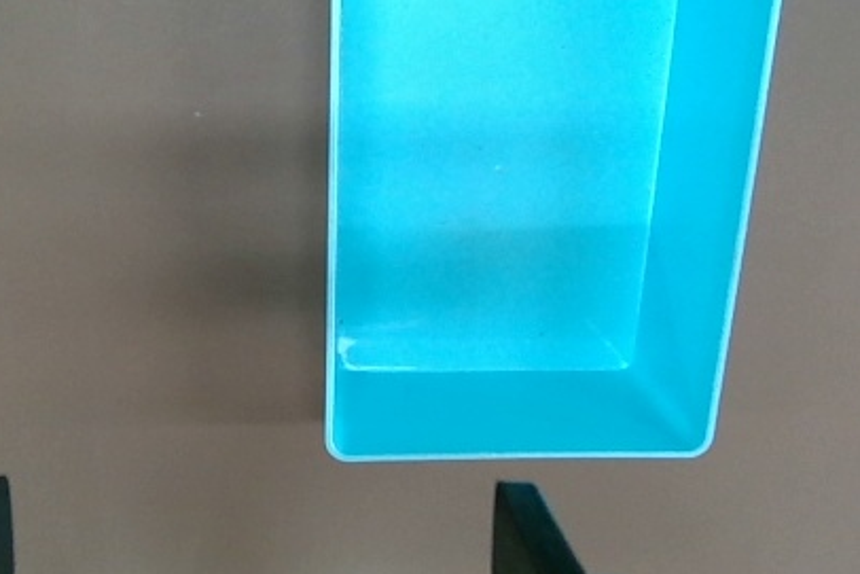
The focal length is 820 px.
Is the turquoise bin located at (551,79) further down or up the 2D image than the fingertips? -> Up.
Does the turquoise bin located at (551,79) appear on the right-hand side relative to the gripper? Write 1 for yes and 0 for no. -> 1
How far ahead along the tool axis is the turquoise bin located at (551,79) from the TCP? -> About 39.2 centimeters.
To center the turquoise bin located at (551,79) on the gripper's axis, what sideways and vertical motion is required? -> 17.2 centimeters right; 9.8 centimeters up.
